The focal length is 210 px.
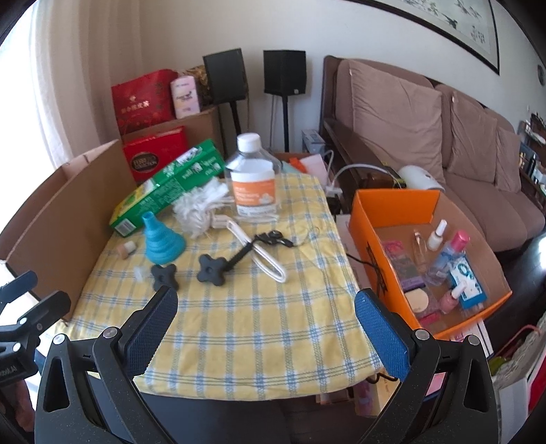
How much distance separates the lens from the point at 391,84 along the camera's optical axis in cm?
71.5

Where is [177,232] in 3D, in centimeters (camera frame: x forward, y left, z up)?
(33.1, 15.8, -1.6)

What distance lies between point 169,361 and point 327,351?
166 mm

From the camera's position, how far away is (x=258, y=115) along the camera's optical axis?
1010 mm

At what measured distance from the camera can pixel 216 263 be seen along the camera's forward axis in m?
0.250

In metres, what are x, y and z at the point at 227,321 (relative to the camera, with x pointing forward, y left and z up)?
(0.214, 0.049, -0.110)

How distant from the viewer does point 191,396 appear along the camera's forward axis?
14.7cm

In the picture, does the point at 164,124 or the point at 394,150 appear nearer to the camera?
the point at 164,124

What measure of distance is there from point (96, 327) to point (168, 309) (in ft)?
0.773

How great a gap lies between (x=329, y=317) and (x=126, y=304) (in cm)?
26.0

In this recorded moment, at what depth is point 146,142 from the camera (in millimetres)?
601

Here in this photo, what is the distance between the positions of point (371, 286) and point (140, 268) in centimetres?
35.7

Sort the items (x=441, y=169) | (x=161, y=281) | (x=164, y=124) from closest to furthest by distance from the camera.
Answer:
1. (x=161, y=281)
2. (x=164, y=124)
3. (x=441, y=169)

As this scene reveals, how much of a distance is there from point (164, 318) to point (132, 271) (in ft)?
0.805

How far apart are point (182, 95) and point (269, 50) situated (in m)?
0.421

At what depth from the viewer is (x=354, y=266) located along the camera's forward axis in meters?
0.362

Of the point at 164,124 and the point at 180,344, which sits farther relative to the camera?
the point at 164,124

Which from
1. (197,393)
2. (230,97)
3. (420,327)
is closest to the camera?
(197,393)

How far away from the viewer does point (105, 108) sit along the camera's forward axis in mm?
530

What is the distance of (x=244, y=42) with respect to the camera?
75.5cm

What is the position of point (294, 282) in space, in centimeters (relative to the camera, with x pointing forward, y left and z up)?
(25.3, -2.6, -7.4)

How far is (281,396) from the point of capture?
0.150m

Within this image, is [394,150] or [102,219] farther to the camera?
[394,150]
